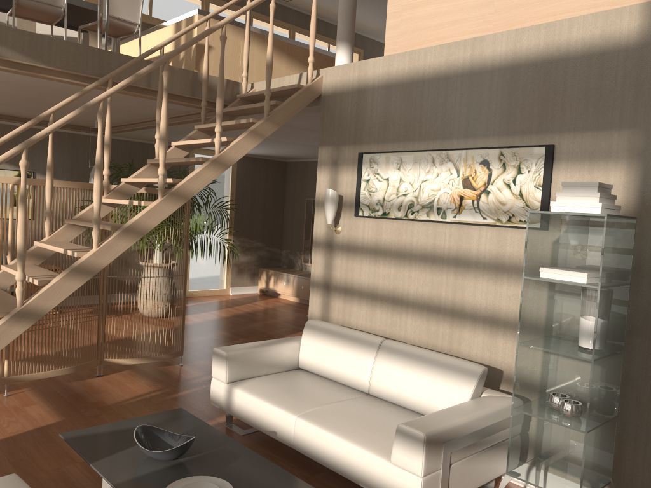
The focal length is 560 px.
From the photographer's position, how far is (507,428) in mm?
3011

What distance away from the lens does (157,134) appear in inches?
185

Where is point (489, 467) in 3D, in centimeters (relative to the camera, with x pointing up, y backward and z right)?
(-115, -291, 85)

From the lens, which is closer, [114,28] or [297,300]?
[114,28]

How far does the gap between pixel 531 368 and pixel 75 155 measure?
687cm

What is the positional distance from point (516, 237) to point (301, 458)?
1.89m

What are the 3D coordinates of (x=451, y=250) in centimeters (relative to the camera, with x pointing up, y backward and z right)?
(-4, -372, 83)

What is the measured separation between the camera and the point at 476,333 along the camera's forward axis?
3.58 m

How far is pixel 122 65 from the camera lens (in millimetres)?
4463

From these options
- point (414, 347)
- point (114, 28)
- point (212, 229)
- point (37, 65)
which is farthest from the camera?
point (212, 229)

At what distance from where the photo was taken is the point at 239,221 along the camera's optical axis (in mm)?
9655

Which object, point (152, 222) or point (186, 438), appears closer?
point (186, 438)

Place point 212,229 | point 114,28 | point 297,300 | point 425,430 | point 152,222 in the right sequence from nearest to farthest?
point 425,430
point 152,222
point 114,28
point 212,229
point 297,300

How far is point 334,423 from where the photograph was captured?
3.06 m

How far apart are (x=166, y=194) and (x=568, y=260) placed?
2527mm

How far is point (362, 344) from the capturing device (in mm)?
3688

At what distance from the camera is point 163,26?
6672 mm

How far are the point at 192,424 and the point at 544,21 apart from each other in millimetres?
3183

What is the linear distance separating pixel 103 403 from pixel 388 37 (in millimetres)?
3528

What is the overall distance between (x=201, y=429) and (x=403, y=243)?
185 centimetres

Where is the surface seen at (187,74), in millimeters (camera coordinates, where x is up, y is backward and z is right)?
(1495, -4976, -1215)

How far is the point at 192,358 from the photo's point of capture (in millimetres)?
5556
